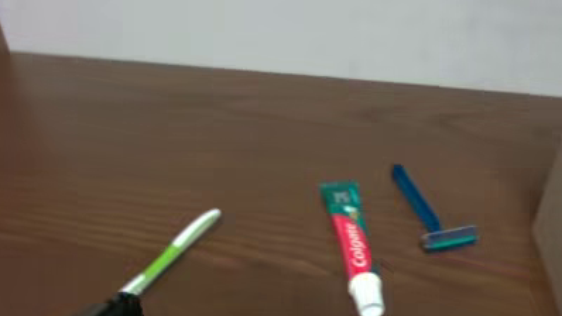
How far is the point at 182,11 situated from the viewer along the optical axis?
62.7cm

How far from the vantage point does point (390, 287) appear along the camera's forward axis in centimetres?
31.0

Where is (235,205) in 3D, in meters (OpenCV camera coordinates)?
(-0.036, 0.039, 0.396)

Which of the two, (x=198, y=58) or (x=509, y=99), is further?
(x=198, y=58)

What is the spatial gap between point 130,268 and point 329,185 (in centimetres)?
16.6

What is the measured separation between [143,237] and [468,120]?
0.365 meters

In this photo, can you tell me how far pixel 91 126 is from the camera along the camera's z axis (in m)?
0.524

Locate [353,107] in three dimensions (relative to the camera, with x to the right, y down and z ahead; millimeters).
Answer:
(89, -60, 545)

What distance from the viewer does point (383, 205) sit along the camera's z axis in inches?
15.16

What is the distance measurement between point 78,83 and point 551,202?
0.561 m

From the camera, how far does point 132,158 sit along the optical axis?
1.527 ft

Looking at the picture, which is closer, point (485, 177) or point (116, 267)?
point (116, 267)

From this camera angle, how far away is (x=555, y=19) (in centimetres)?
50.8

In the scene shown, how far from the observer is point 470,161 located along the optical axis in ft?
1.432

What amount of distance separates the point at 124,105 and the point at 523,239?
452 millimetres

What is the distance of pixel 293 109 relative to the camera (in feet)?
1.789

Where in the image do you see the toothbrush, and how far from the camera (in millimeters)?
(172,253), 341 millimeters

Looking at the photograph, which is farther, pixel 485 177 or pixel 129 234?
pixel 485 177
